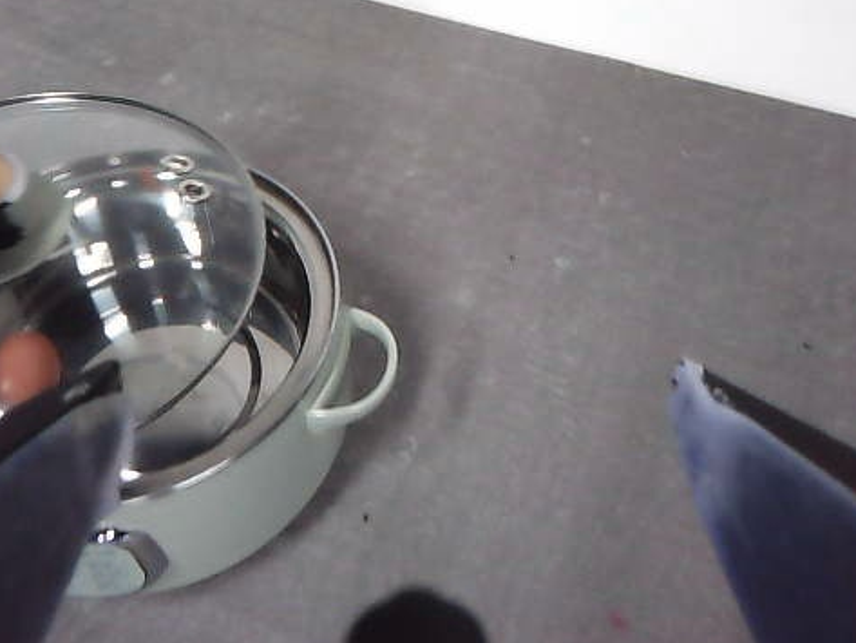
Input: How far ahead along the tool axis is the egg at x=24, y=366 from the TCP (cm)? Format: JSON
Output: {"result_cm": 31.4}
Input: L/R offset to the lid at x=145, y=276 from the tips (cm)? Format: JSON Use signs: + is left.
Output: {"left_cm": 17.2}
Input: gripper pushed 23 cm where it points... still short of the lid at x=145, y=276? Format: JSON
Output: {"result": true}
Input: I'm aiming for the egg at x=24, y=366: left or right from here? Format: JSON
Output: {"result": "left"}
